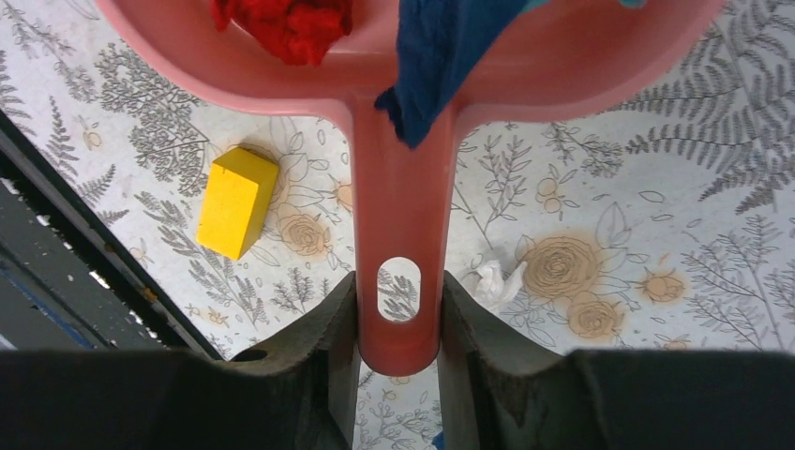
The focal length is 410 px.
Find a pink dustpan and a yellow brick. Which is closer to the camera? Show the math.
Pink dustpan: pixel (583, 51), depth ≈ 9.8 cm
Yellow brick: pixel (244, 173), depth ≈ 19.4 cm
Compare the depths: 9.8 < 19.4
Answer: pink dustpan
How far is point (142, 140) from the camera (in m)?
0.22
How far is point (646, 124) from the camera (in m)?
0.18
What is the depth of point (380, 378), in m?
0.28
